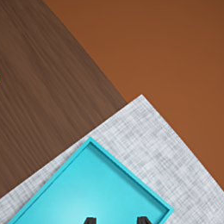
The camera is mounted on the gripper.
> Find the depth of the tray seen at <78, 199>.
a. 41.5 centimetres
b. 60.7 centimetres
a
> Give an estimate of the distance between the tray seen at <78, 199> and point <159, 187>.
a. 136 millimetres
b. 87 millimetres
a
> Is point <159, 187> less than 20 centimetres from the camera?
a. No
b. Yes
a
